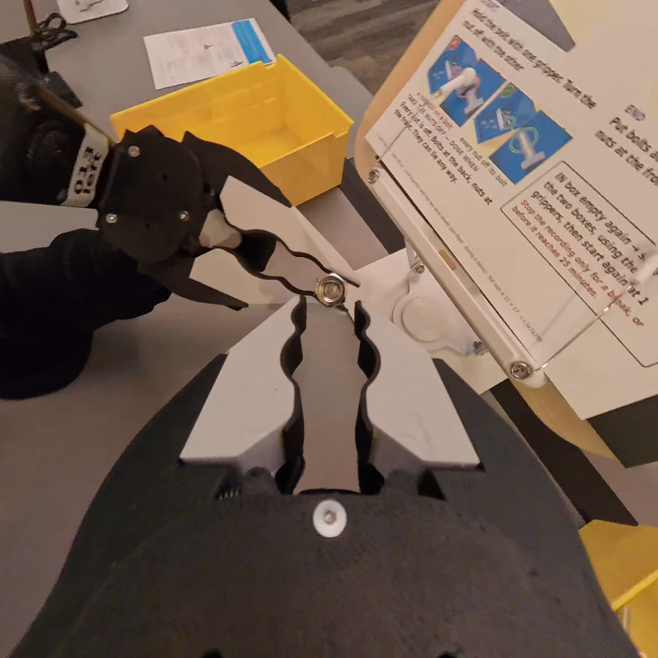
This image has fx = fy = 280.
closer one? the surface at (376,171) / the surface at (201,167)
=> The surface at (201,167).
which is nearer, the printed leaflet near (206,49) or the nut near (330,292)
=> The nut.
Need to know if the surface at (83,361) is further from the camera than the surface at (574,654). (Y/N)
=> Y.
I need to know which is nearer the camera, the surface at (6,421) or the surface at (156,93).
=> The surface at (6,421).
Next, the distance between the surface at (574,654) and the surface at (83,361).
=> 48.0 cm.
